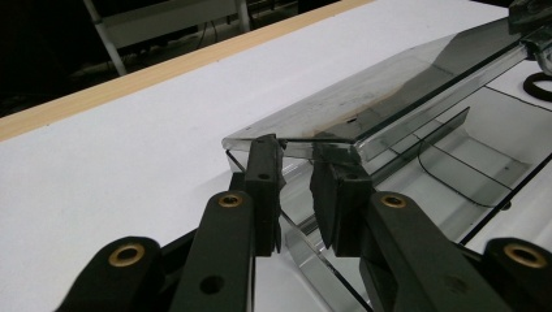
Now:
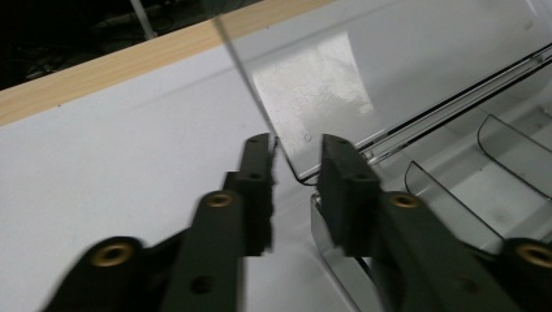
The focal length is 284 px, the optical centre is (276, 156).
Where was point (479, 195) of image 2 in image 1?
hidden
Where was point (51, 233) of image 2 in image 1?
[46, 207]
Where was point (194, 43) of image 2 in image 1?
[161, 76]
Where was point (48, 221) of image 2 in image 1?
[44, 200]
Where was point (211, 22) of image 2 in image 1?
[176, 60]
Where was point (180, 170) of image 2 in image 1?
[147, 159]
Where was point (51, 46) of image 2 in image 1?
[28, 94]
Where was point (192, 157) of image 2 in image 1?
[156, 150]
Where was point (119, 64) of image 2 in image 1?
[98, 94]
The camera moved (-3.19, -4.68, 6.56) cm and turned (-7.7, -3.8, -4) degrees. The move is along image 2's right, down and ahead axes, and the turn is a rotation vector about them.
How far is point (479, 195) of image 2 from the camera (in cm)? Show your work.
In image 1: hidden, so can't triangulate
Depth ≈ 15.3 cm
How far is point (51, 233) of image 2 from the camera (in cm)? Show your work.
In image 1: (46, 207)
Lens distortion: small
With the camera's turn undone = (46, 207) rotated by (7.7, 3.8, 4) degrees = (76, 152)
Parallax in y = 152 − 233 = -81 px
Pixels from centre = 152 − 156 = -4 px
Depth = (focal length × move down − pixels from centre × move ahead) ÷ parallax = (284 × (-4.68) − (-4) × 6.56) ÷ (-81) = (-1329.12 − (-26.24)) ÷ (-81) = -1302.88 ÷ (-81) = 16.1 cm
